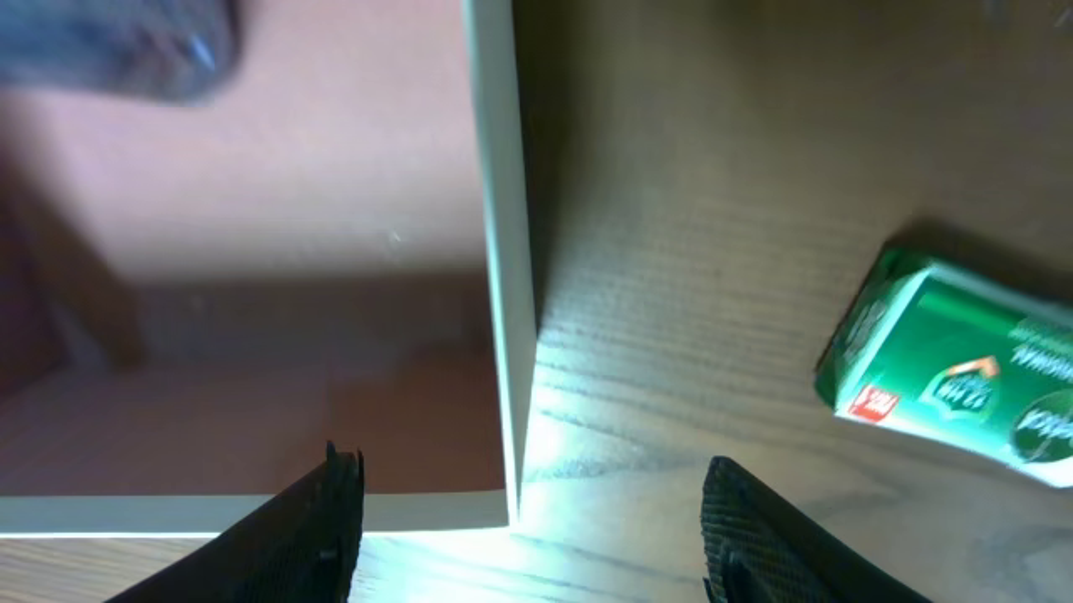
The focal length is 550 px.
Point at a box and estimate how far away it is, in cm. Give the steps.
Position in the image: (944, 369)
Endpoints: (940, 441), (991, 282)
Span in pixels = √((991 - 940)² + (441 - 282)²) = 167 px
Real span ≈ 5.3 cm
Depth = focal length · real span / span in pixels = 550 · 5.3 / 167 = 17.5 cm
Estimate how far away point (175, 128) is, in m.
0.181
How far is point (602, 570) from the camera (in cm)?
24.2
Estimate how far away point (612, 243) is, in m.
0.187
